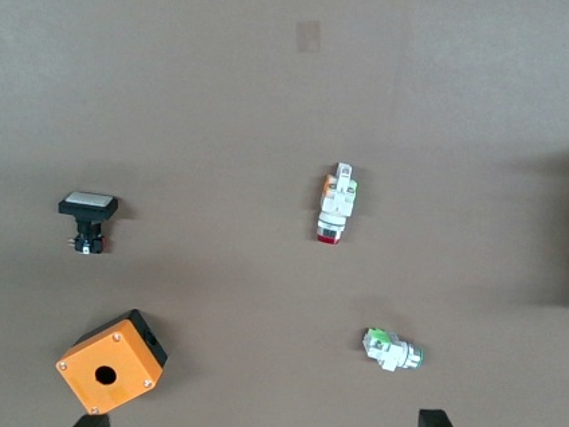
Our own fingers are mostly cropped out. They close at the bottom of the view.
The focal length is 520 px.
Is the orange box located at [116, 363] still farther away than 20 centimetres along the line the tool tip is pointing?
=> yes
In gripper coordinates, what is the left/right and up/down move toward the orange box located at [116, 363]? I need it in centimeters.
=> left by 17.6 / down by 10.5
